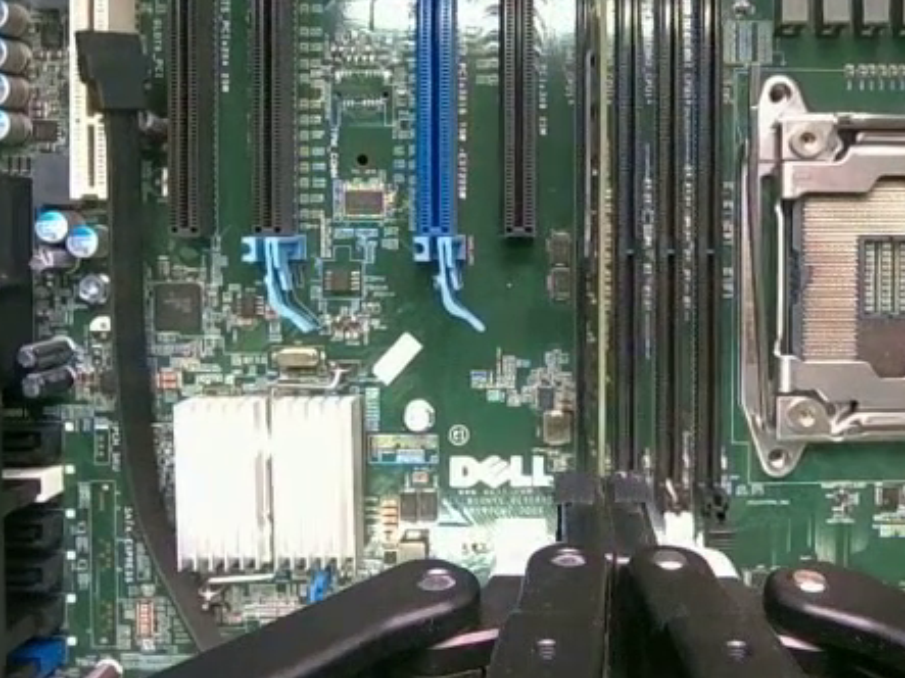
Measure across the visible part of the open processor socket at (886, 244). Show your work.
Physical size ≈ 8.3 cm
Endpoints: (885, 116), (888, 441)
Size in the image = √((888 - 885)² + (441 - 116)²) = 325 px
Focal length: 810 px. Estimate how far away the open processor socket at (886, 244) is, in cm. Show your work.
Distance from the camera = focal length × physical size / size in the image = 810 × 8.3 / 325 = 20.7 cm
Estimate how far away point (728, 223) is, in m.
0.21
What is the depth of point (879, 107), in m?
0.21
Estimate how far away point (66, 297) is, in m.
0.20
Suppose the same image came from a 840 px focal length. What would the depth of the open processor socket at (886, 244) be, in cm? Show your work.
Distance from the camera = focal length × physical size / size in the image = 840 × 8.3 / 325 = 21.5 cm
